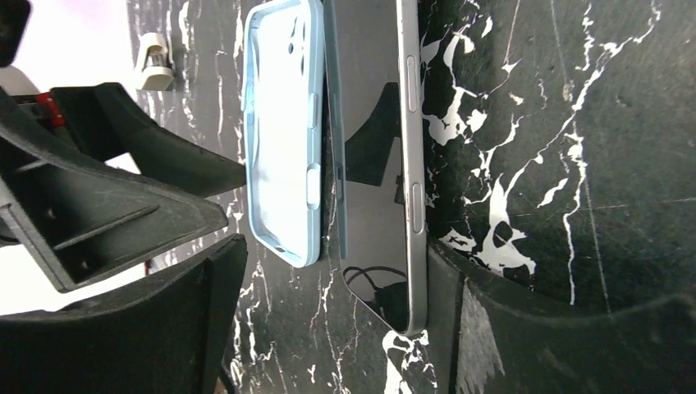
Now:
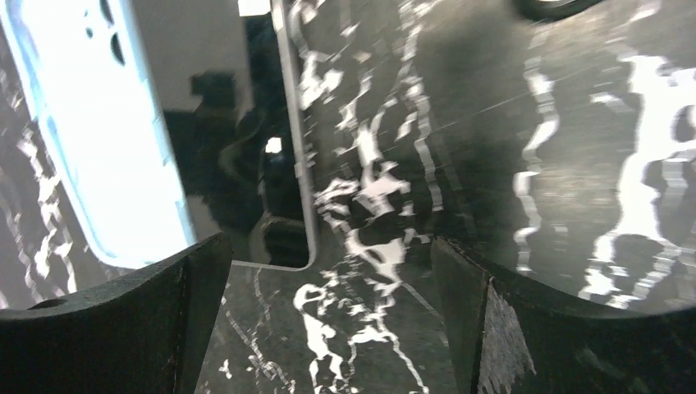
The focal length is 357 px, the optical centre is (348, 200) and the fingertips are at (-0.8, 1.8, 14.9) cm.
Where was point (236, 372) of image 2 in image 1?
[319, 381]
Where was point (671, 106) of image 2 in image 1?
out of view
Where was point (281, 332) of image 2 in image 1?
[363, 365]
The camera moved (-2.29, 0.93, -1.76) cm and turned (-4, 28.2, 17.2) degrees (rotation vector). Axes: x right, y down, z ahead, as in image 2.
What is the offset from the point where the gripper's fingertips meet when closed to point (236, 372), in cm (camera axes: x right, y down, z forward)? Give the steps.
Same point in image 1: (319, 381)
Lens distortion: small
With the camera's turn undone = (319, 381) rotated by (4, -28.2, -17.2) degrees = (188, 401)
Parallax in x = 188 − 236 = -48 px
Pixels from centre = 188 − 348 = -160 px
Depth = (focal length × move right − pixels from centre × move ahead) ÷ parallax = (357 × (-2.29) − (-160) × (-1.76)) ÷ (-48) = (-817.53 − 281.6) ÷ (-48) = -1099.13 ÷ (-48) = 22.9 cm
Right of the camera = (x − centre x) × depth ÷ focal length = (236 − 348) × 22.9 ÷ 357 = -7.2 cm
Down from the camera = (y − centre y) × depth ÷ focal length = (372 − 200) × 22.9 ÷ 357 = 11.0 cm
Offset = (right, down, depth) − fingertips = (-7.2, 11.0, 22.9) − (-0.8, 1.8, 14.9) = (-6.4, 9.2, 8.0) cm
Between the fingers? no
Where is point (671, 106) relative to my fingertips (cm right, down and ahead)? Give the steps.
Same point in image 1: out of view, so can't triangulate
Depth by eye ≈ 11.5 cm
Right of the camera = (x − centre x) × depth ÷ focal length = (671 − 348) × 11.5 ÷ 357 = 10.4 cm
Down from the camera = (y − centre y) × depth ÷ focal length = (106 − 200) × 11.5 ÷ 357 = -3.0 cm
Offset = (right, down, depth) − fingertips = (10.4, -3.0, 11.5) − (-0.8, 1.8, 14.9) = (11.2, -4.8, -3.4) cm
Between the fingers? no
